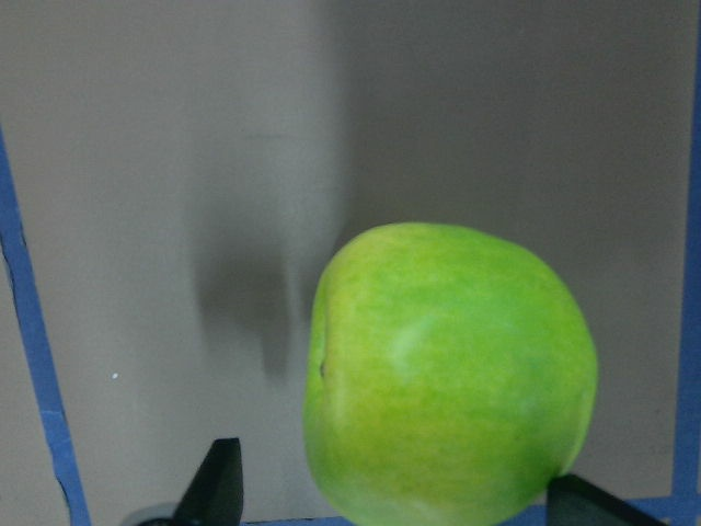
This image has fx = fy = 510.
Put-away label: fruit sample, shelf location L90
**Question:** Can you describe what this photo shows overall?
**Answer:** A rounded green fruit, which looks like an apple, is seen close up against a greyish surface. Strips of blue tape run along the sides and bottom of the view. Dark gripper tips show at the bottom edge, and soft shadows fall on the surface.

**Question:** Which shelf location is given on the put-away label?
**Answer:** Shelf location L90

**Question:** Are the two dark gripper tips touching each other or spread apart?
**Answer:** The two gripper tips are spread apart.

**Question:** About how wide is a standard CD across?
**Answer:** About 12 centimetres

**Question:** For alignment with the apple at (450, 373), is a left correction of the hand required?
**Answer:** Nope

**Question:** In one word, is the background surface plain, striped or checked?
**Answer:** Plain

